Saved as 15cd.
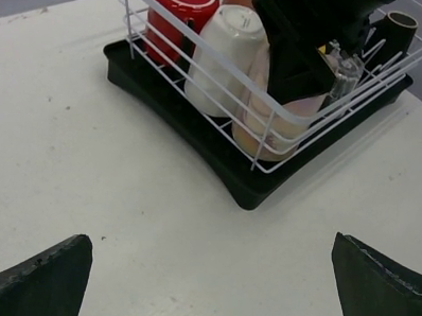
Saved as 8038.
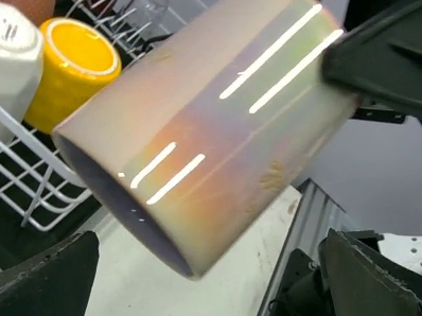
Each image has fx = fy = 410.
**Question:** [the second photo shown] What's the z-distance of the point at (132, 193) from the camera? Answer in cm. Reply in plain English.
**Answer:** Roughly 14.1 cm from the viewpoint.

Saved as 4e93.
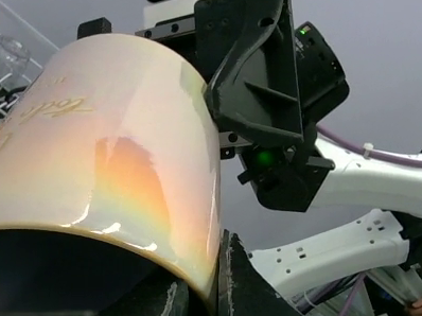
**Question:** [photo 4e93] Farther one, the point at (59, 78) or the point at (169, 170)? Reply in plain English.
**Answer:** The point at (59, 78), I'd say.

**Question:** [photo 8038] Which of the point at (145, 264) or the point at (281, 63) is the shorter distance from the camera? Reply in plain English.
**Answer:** The point at (281, 63) is closest.

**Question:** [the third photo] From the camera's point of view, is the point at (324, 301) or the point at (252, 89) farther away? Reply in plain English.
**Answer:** The point at (324, 301) lies farther out.

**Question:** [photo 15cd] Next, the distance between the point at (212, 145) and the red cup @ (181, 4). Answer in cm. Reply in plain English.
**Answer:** 16.5 cm or so.

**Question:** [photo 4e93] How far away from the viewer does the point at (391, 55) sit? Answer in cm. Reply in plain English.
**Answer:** I'd say 67.2 cm.

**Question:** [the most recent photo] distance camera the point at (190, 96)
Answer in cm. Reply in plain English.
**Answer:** That's 15.9 cm.

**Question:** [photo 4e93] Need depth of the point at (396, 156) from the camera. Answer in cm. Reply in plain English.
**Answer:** That's 43.5 cm.

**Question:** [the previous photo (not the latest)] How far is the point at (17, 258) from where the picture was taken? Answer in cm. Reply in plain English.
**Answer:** About 34.9 cm.

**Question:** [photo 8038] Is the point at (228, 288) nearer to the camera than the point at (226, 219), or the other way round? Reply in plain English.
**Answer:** It's the point at (226, 219).

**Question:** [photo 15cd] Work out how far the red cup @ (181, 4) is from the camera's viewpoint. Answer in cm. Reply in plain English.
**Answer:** Estimated at 49.3 cm.

